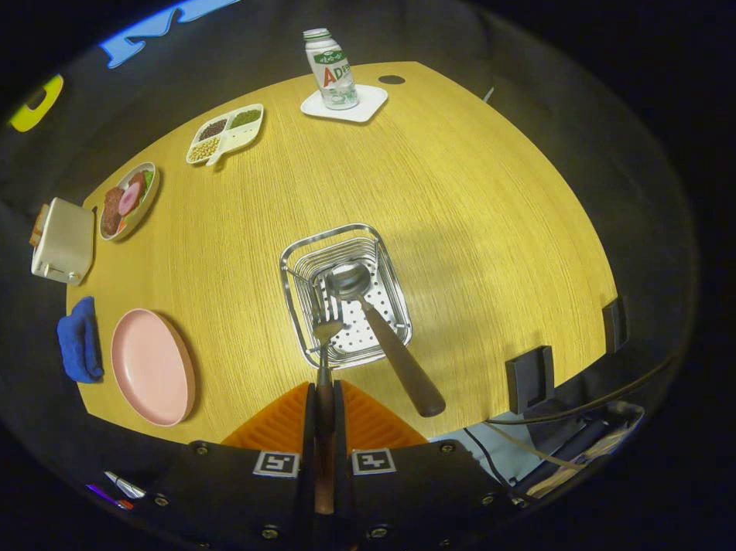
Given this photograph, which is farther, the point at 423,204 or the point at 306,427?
the point at 423,204

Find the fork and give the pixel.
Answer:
[325, 327]

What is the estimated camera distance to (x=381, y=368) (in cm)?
24.6

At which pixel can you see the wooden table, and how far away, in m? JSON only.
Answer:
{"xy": [482, 215], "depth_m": 0.279}

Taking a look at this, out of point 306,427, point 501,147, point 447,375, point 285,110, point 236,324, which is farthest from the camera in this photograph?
point 285,110

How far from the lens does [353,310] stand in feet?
0.84

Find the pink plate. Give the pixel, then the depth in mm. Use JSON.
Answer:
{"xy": [150, 365], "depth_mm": 244}

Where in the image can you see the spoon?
[378, 327]

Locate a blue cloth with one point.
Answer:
[79, 340]

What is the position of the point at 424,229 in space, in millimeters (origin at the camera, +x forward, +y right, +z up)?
(280, 67, 61)

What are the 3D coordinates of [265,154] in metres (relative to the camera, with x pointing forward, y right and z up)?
(0.336, -0.156, 0.229)

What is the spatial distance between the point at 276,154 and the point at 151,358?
0.42 m

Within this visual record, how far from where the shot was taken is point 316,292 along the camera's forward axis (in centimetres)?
25.8

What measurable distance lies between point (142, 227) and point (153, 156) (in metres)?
0.29

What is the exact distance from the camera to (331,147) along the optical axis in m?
0.32

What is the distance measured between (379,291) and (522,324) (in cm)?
17.8

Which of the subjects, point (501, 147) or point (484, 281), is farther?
point (501, 147)

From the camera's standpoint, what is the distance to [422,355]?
0.24 m

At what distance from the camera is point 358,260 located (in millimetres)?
262

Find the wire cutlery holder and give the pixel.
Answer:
[298, 304]

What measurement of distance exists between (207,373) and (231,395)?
4.6 cm

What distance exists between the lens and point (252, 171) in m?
0.33

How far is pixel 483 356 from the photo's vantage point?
24.1 cm
